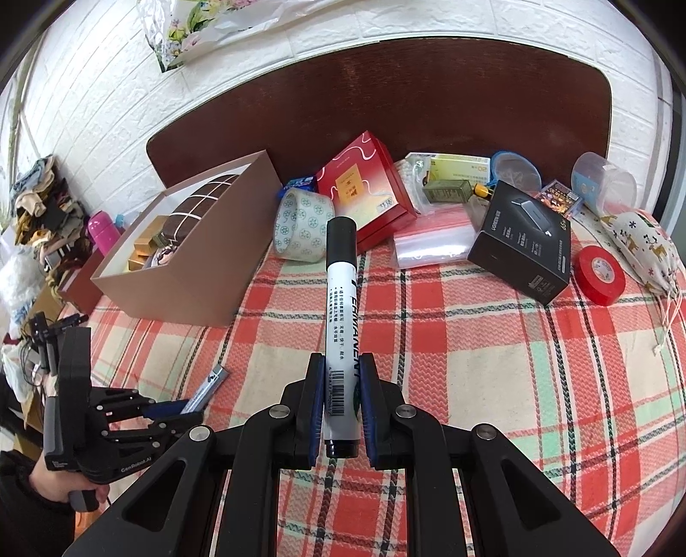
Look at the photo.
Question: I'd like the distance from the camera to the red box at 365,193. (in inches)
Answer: roughly 10.8 in

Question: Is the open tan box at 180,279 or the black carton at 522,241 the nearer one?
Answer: the black carton

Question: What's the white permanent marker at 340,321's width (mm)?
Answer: roughly 15 mm

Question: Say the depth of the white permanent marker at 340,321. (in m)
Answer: roughly 0.120 m

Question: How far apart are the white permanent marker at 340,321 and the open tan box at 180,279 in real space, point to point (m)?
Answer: roughly 0.204 m

